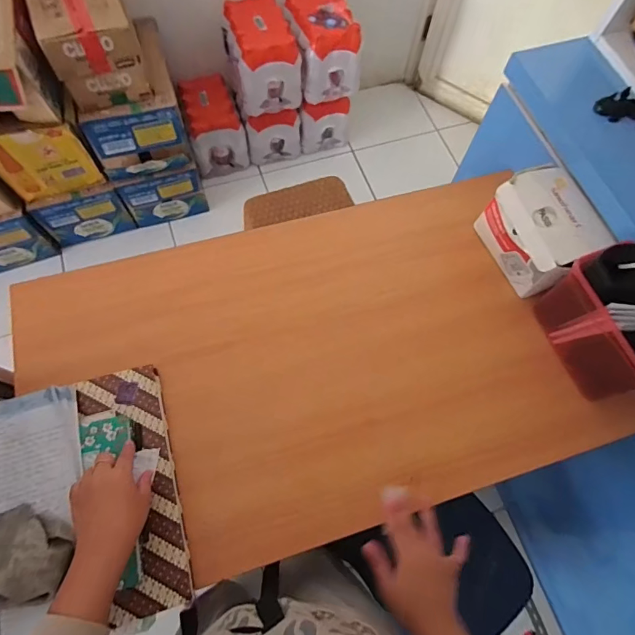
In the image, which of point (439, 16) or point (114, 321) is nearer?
point (114, 321)

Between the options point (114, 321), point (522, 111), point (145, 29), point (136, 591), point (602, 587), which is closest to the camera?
point (136, 591)

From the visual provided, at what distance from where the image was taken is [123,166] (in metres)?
1.279

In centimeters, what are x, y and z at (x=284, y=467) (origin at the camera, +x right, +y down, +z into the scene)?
(-4.8, 21.7, 59.4)

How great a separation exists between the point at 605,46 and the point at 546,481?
3.516 feet

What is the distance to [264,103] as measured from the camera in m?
1.418

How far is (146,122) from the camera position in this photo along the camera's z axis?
1.203 metres

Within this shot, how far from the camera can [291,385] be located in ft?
2.069

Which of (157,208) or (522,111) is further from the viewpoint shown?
(157,208)

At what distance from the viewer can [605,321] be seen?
1.777 ft

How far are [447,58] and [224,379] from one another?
1693 millimetres

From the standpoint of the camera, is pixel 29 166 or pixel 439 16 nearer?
pixel 29 166

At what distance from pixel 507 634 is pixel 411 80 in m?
2.098

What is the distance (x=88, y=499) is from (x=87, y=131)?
3.627 ft

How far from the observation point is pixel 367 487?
0.578 metres

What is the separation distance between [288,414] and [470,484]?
272mm

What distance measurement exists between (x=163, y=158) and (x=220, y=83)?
46.9cm

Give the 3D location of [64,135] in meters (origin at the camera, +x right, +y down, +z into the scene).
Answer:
(-0.694, -0.497, 1.145)

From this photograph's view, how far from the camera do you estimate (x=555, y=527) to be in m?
1.198

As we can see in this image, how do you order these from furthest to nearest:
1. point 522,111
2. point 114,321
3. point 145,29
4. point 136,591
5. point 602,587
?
point 145,29, point 602,587, point 522,111, point 114,321, point 136,591

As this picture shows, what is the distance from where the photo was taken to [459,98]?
1765mm

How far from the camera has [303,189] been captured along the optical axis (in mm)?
1095

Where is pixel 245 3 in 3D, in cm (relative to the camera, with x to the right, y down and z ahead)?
(-23.2, -101.1, 135.2)
